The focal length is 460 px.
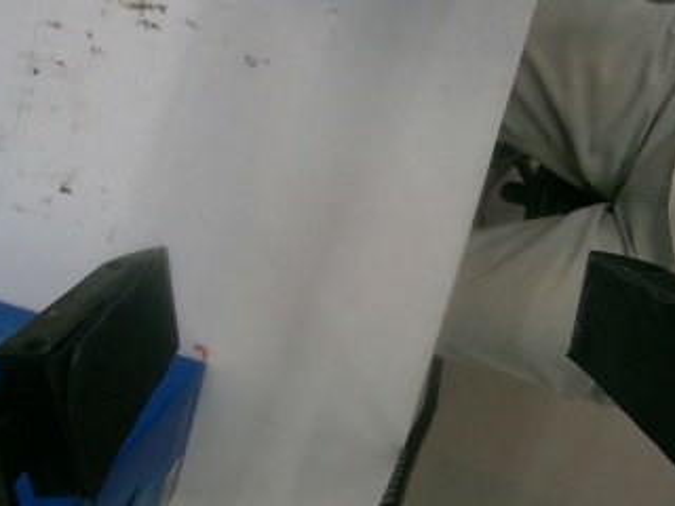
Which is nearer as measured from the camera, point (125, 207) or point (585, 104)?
point (125, 207)

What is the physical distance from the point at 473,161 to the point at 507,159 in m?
0.352

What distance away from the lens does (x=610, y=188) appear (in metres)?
0.473

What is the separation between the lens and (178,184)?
0.290 meters

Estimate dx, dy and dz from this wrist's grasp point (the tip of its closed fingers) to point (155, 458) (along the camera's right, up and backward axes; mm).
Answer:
(-102, -99, -121)

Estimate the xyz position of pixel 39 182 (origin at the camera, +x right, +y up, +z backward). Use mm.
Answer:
(-191, 45, -289)

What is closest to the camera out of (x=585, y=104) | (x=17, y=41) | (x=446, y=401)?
(x=17, y=41)

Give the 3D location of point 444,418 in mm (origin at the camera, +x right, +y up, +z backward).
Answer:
(224, -349, -966)

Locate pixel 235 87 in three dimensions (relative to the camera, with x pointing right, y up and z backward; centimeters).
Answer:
(-6.4, 10.4, -28.6)

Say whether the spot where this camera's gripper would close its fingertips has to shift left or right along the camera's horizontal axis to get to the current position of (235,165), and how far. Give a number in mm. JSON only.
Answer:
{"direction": "left", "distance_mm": 73}

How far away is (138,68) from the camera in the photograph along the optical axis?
0.285m

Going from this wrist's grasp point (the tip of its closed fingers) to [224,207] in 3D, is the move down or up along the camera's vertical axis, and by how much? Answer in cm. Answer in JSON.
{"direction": "up", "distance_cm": 3.6}

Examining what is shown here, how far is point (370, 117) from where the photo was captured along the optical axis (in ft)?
0.948

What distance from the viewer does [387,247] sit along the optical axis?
0.965 feet

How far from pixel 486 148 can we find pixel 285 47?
0.463ft

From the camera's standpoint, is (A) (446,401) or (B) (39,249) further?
(A) (446,401)

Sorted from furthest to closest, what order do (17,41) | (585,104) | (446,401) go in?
(446,401), (585,104), (17,41)

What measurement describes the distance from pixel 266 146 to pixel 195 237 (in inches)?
2.91

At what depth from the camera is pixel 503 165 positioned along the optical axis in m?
0.616

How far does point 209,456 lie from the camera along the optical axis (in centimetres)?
30.1

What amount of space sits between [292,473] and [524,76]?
15.66 inches

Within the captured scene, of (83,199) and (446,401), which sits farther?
(446,401)

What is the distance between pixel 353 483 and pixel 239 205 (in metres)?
0.198

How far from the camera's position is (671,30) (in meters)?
0.392

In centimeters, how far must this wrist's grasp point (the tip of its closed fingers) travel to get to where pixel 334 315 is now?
18.6

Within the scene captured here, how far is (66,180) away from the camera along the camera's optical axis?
0.289 meters

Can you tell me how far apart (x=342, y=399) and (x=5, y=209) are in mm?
251
